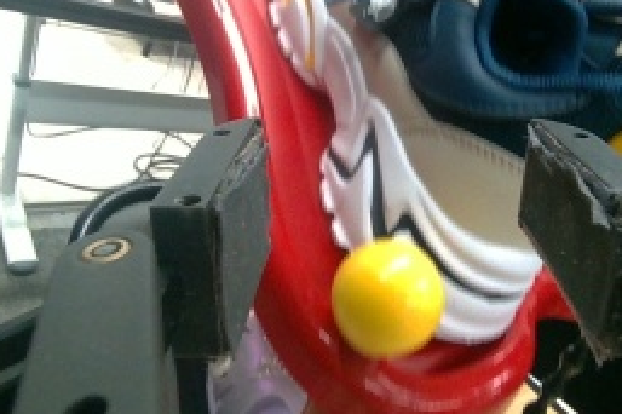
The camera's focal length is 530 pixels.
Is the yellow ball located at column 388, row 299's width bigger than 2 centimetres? yes
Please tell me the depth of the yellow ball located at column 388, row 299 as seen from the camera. ~14.5 centimetres
